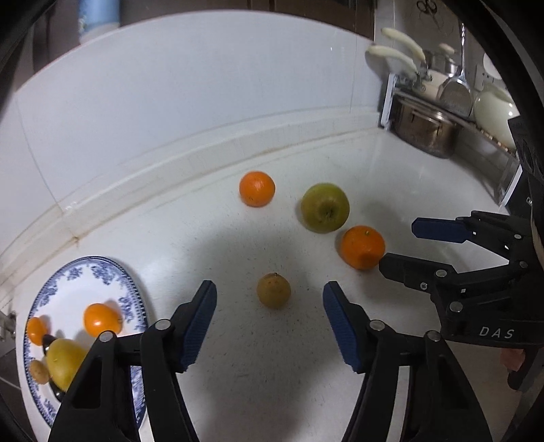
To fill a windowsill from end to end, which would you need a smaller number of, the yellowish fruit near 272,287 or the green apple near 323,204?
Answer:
the green apple
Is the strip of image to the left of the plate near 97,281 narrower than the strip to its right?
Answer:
yes
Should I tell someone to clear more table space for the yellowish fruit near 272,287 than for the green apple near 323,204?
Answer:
no
